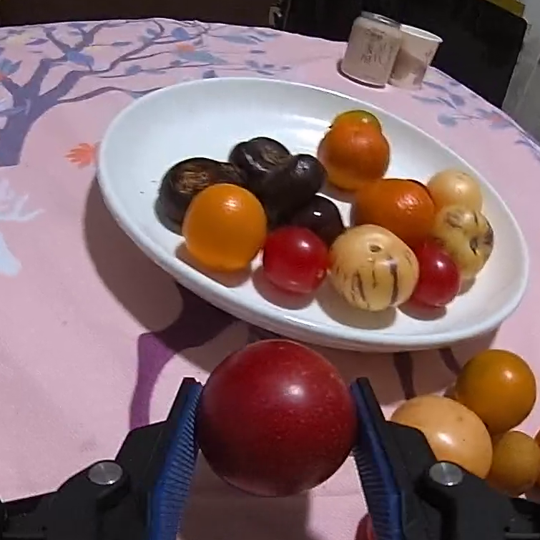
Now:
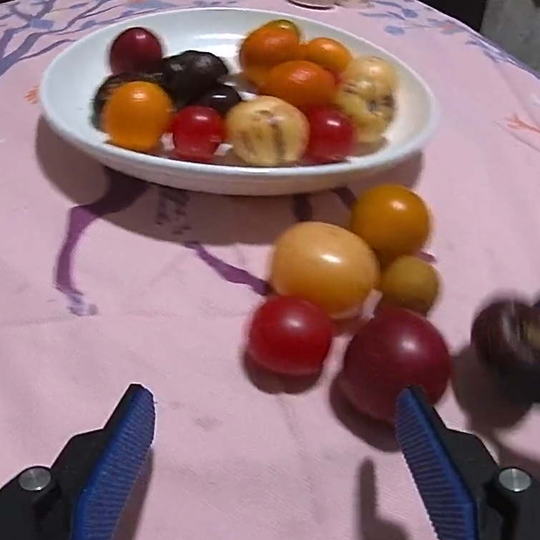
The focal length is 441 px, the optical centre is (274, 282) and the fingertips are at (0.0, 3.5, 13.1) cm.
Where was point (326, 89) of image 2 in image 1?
[429, 219]
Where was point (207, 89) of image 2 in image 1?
[305, 203]
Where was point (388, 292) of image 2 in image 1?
[500, 474]
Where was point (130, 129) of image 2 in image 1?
[218, 245]
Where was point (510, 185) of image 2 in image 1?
out of view
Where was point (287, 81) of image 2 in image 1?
[394, 207]
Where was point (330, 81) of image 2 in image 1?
[432, 207]
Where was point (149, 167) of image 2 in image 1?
[239, 302]
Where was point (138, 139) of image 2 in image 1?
[226, 259]
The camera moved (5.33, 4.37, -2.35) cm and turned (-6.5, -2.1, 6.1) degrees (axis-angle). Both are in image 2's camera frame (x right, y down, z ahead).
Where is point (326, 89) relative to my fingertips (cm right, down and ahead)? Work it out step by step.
Same point in image 1: (429, 219)
Lens distortion: large, but it has little effect on this depth
Corrected for the turn = (429, 219) rotated by (6.5, 2.1, -6.1) degrees = (441, 148)
Shift in x = 441 − 326 = 115 px
Pixels from centre = 441 − 274 = 167 px
Depth = (focal length × move right − pixels from centre × move ahead) / shift = (441 × 5.33 − 167 × (-2.35)) / 115 = (2350.53 − (-392.45)) / 115 = 2742.98 / 115 = 23.9 cm
Right of the camera ≈ 3.0 cm
Down from the camera ≈ -11.2 cm
From the fingertips = (right, down, depth) − fingertips = (3.0, -11.2, 23.9) − (0.0, 3.5, 13.1) = (3.0, -14.7, 10.8) cm
Between the fingers? no
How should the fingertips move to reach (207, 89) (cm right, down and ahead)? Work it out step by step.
Same point in image 1: (305, 203)
Lens distortion: large, but it has little effect on this depth
Corrected for the turn = (305, 203) rotated by (6.5, 2.1, -6.1) degrees = (311, 146)
Shift in x = 311 − 207 = 104 px
Pixels from centre = 311 − 274 = 37 px
Depth = (focal length × move right − pixels from centre × move ahead) / shift = (441 × 5.33 − 37 × (-2.35)) / 104 = (2350.53 − (-86.95)) / 104 = 2437.48 / 104 = 23.4 cm
Right of the camera ≈ -3.8 cm
Down from the camera ≈ -11.2 cm
From the fingertips = (right, down, depth) − fingertips = (-3.8, -11.2, 23.4) − (0.0, 3.5, 13.1) = (-3.8, -14.7, 10.3) cm
Between the fingers? no
